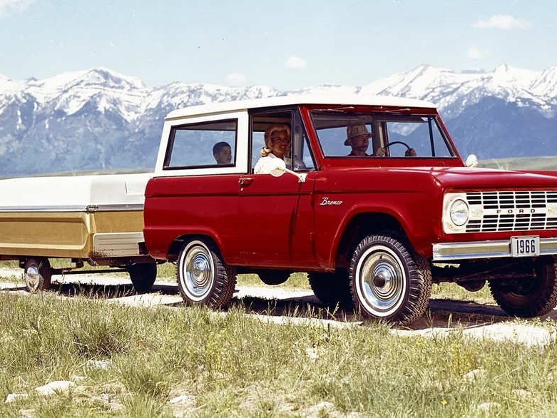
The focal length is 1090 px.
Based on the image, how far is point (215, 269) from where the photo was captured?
38.3ft

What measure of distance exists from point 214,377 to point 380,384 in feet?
4.30

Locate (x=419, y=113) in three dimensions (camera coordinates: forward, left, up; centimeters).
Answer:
(1142, -148, 101)

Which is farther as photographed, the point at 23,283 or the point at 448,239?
the point at 23,283

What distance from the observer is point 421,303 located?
372 inches

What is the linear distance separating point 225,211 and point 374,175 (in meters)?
2.23

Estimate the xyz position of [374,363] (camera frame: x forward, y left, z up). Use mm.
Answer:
(7301, -640, -1035)

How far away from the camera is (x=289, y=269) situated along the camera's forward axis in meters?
11.1

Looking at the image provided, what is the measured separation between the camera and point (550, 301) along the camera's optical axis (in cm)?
1063

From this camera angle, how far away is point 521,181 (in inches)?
383

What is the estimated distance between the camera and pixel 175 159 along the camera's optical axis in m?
12.4

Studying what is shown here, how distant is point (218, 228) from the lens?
11.5 meters

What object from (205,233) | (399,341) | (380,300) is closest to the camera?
(399,341)

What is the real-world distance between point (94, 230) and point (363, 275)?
5064mm

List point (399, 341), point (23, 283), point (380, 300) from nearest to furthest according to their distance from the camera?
point (399, 341), point (380, 300), point (23, 283)

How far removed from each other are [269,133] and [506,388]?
543cm

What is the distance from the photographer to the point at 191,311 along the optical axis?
9917 millimetres

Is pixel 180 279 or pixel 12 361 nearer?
pixel 12 361

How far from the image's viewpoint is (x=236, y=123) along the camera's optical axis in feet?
38.0

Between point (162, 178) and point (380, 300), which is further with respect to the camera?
point (162, 178)

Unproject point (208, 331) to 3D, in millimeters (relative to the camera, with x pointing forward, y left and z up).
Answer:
(9029, 577, -1011)

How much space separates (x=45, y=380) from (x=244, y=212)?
390 cm

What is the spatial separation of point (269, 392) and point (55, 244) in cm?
808
